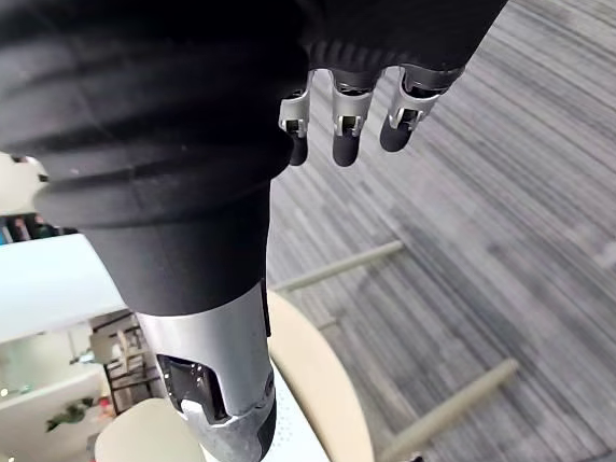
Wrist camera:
Range to the spot at <453, 366>?
Answer:
In this image, the depth of the spot at <453, 366> is roughly 0.807m.
If I'm looking through this camera, how far away is the spot at <220, 427>?
Answer:
The z-distance from the camera to the spot at <220, 427> is 0.068m.
What's the extra depth of the spot at <575, 386> beyond the spot at <334, 452>?
Answer:
The extra depth of the spot at <575, 386> over the spot at <334, 452> is 0.091m.
how far apart the spot at <341, 441> and the spot at <220, 427>
Answer:
The straight-line distance between the spot at <341, 441> and the spot at <220, 427> is 0.539m.
